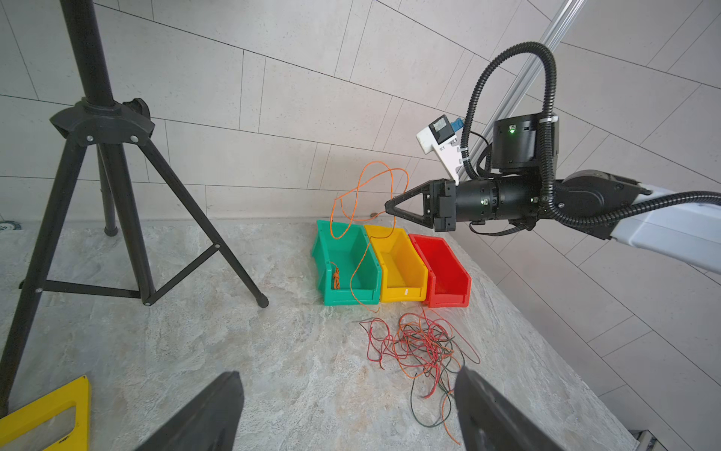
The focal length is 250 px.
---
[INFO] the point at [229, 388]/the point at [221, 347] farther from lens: The point at [221, 347].
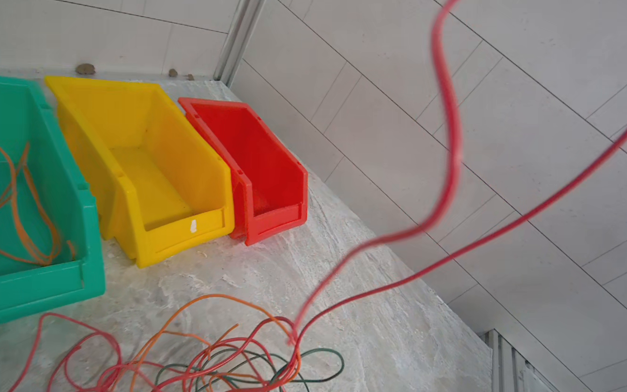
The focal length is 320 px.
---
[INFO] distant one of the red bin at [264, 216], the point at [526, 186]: The point at [526, 186].
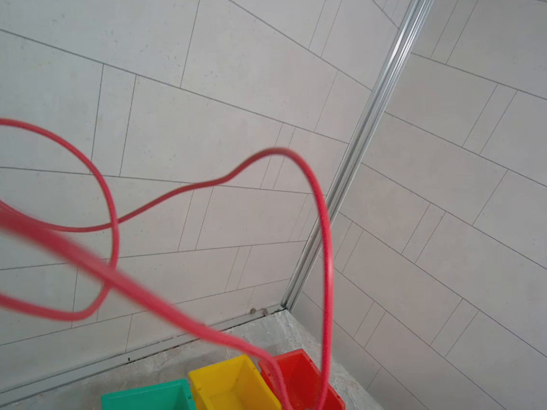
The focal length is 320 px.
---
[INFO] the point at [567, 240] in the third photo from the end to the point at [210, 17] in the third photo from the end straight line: 88.8 cm.
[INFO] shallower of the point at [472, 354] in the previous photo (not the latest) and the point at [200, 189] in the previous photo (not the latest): The point at [200, 189] in the previous photo (not the latest).
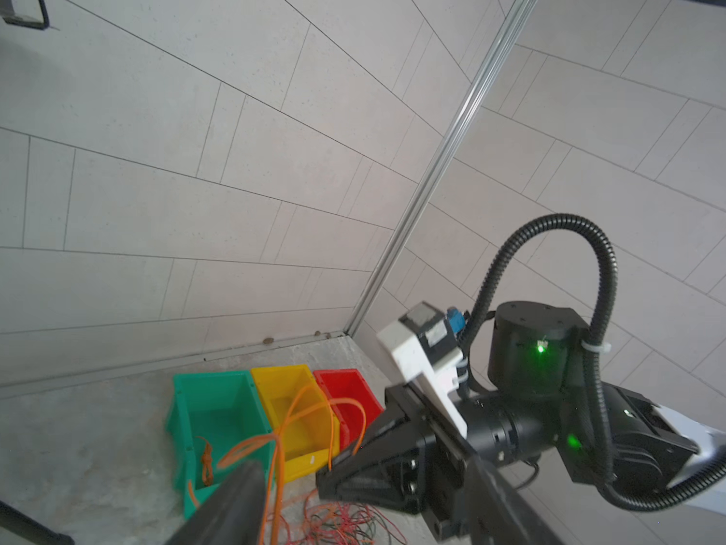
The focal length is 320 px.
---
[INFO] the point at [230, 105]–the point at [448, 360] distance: 43.9 cm.
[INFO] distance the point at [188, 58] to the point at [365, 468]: 46.5 cm.
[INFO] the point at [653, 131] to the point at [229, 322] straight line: 88.1 cm.
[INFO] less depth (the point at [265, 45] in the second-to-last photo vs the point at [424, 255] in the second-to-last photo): The point at [265, 45] in the second-to-last photo.
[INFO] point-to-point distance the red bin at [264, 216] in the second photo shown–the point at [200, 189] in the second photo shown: 7.8 cm.
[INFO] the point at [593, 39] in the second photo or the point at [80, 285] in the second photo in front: The point at [80, 285] in the second photo.
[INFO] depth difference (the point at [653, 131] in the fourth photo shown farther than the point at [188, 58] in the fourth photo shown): 18.9 cm.
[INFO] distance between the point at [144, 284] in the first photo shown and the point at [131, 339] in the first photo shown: 7.6 cm.
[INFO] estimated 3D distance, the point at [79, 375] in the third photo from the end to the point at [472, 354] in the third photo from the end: 52.8 cm.
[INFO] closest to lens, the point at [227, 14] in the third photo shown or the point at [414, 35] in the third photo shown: The point at [227, 14] in the third photo shown.
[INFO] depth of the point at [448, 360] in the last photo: 21.8 cm.
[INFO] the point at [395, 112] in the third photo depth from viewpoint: 73.2 cm.
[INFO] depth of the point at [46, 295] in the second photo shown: 18.7 cm.
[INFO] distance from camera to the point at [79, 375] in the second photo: 19.0 cm.
